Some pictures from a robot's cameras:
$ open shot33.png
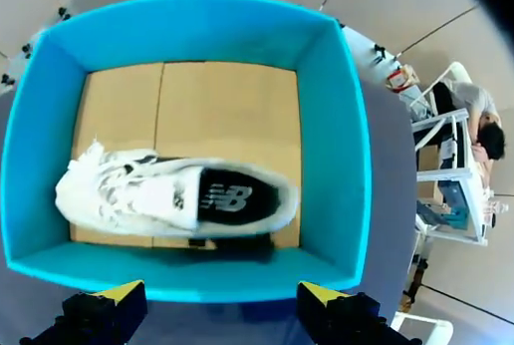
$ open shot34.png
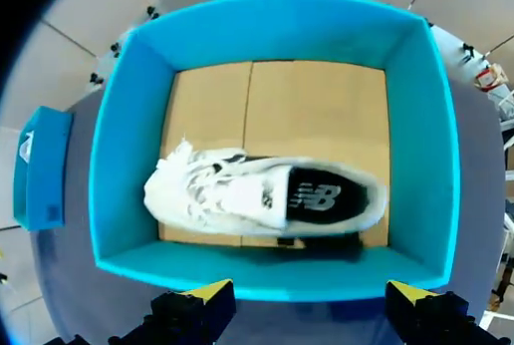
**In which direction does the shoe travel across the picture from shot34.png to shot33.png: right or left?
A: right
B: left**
B

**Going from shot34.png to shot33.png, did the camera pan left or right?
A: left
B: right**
B

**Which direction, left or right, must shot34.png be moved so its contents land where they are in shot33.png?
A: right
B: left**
B

